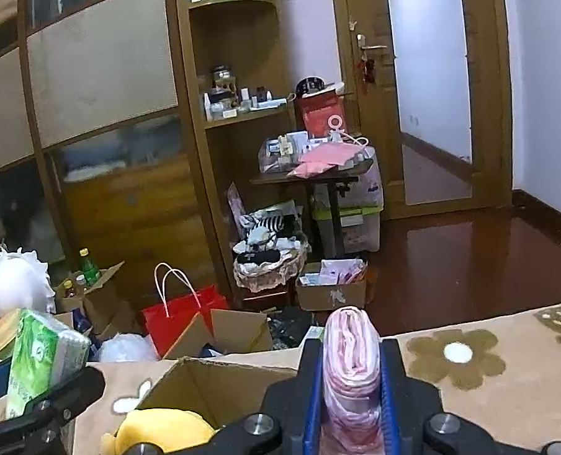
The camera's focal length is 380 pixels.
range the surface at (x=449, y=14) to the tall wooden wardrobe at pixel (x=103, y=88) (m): 1.7
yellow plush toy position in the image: (x=160, y=436)
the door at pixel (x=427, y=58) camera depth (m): 1.7
